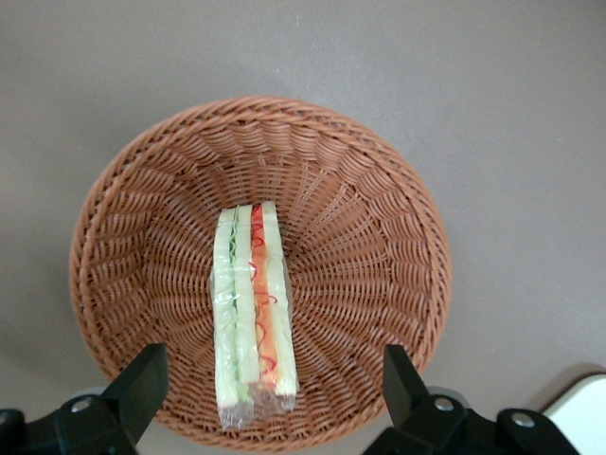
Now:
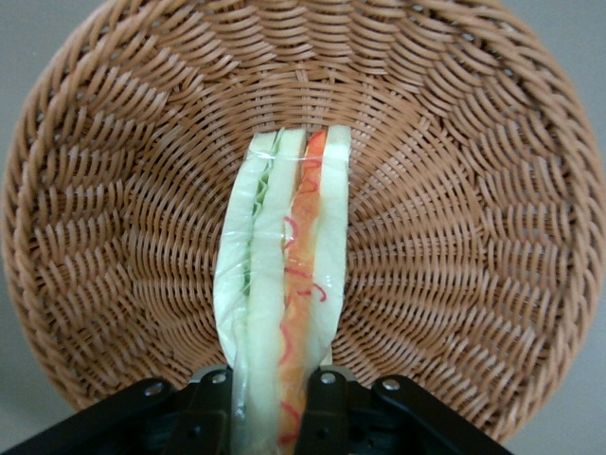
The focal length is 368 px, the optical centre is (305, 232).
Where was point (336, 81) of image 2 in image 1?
[284, 164]
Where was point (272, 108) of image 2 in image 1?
[243, 183]
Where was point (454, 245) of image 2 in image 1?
[368, 266]
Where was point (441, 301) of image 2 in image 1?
[363, 304]
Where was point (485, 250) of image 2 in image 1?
[389, 269]
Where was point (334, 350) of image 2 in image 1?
[293, 340]
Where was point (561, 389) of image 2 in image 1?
[452, 361]
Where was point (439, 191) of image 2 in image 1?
[355, 232]
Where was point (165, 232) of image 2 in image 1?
[173, 265]
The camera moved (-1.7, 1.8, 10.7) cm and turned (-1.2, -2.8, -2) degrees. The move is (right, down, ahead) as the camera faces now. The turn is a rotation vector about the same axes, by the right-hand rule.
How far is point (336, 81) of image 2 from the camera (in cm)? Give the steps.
In image 1: (284, 164)
Lens distortion: small
Without the rotation = (284, 164) rotated by (1.2, 2.8, 2) degrees = (304, 156)
Parallax in y = 156 - 81 = 75 px
Pixels from centre = 156 - 232 = -76 px
Depth = (focal length · move down - pixels from centre · move ahead) / parallax = (368 · 1.8 - (-76) · 10.7) / 75 = (662.4 - (-813.2)) / 75 = 1475.6 / 75 = 19.7 cm
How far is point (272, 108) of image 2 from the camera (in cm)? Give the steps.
In image 1: (243, 183)
Lens distortion: small
Without the rotation = (243, 183) rotated by (1.2, 2.8, 2) degrees = (263, 174)
Parallax in y = 174 - 108 = 66 px
Pixels from centre = 174 - 232 = -58 px
Depth = (focal length · move down - pixels from centre · move ahead) / parallax = (368 · 1.8 - (-58) · 10.7) / 66 = (662.4 - (-620.6)) / 66 = 1283 / 66 = 19.4 cm
